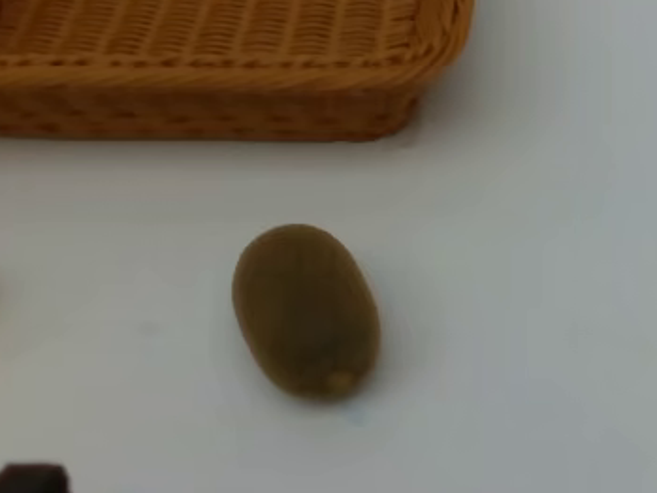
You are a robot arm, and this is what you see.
I want to know how far point (584,219) is from the camera.
It's 50.0 cm away.
Tell me whether point (368,458) is closer to the camera than point (640,140). Answer yes or no.
yes
Where along the depth axis is point (40,130), counting from the camera?
It's roughly 56.0 cm from the lens.
Report the depth value at point (159,123).
54.2 cm.
